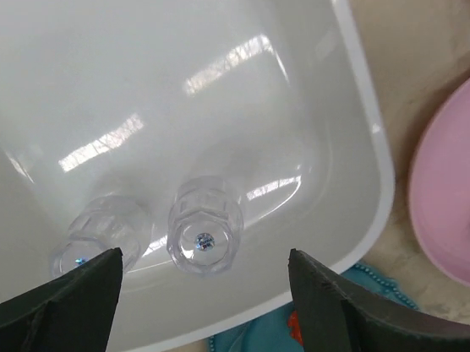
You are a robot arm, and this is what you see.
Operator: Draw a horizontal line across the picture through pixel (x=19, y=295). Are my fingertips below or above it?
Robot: above
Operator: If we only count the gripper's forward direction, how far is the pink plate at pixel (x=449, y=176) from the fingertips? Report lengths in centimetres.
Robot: 11 cm
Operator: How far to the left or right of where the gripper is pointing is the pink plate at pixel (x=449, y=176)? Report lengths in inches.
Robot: right 8 in
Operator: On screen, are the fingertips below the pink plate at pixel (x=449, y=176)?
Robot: yes
